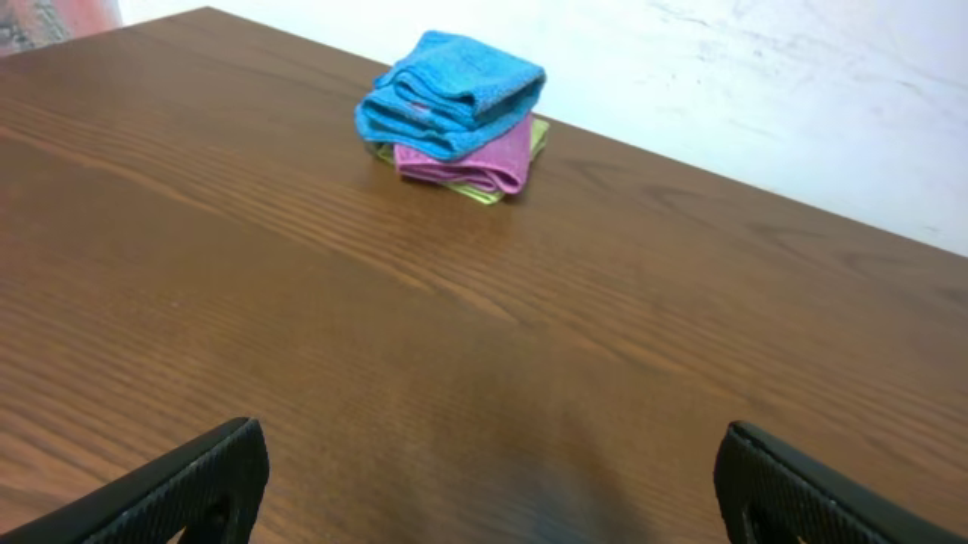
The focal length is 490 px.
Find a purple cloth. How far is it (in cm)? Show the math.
Location: (492, 168)
Edges: (416, 178), (529, 151)
Size in pixels = √((529 − 416)² + (178 − 151)²) = 116 px
Physical size ≈ 10.0 cm
Distance = focal length × physical size / size in pixels = 490 × 10.0 / 116 = 42.2 cm
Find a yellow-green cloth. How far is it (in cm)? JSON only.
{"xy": [486, 197], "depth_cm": 43.2}
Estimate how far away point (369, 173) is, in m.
0.430
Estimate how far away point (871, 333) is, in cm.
40.6
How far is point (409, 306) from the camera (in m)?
0.321
